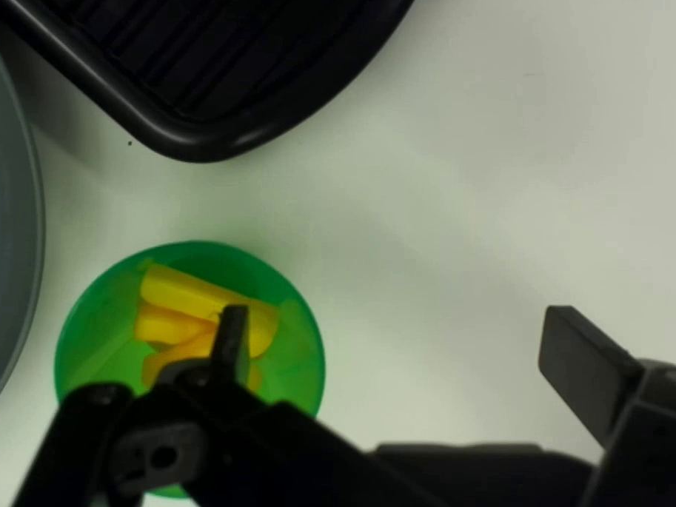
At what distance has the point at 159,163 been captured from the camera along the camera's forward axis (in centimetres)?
21.5

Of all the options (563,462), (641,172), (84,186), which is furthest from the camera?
(641,172)

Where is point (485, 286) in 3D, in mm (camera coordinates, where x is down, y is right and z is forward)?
(15, 65, 250)

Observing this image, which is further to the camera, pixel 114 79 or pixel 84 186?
pixel 84 186

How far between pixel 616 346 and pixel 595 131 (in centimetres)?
14.0

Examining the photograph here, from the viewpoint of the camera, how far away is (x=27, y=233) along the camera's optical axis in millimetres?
192

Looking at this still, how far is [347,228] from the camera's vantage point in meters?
0.23

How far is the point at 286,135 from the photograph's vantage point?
0.22m

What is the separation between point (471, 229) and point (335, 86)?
0.09 metres

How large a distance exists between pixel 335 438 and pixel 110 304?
0.12 m

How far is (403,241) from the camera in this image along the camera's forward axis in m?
0.24

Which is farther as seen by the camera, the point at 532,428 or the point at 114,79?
the point at 532,428

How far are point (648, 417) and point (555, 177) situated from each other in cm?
16.4

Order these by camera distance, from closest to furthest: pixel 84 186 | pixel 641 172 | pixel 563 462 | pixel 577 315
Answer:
1. pixel 563 462
2. pixel 577 315
3. pixel 84 186
4. pixel 641 172

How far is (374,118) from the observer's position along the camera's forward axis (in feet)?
0.75

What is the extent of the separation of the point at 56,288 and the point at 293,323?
0.10m

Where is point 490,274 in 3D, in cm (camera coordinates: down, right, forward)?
(0.9, 6.7, 24.9)

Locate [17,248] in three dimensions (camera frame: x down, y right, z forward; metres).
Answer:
(-0.002, -0.122, 0.196)

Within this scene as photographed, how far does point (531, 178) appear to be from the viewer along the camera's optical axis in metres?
0.24

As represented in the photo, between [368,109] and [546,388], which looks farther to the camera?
[546,388]

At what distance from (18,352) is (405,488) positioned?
6.42 inches

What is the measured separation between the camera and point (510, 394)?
26.1 cm

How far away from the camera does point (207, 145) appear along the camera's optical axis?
19.1 cm
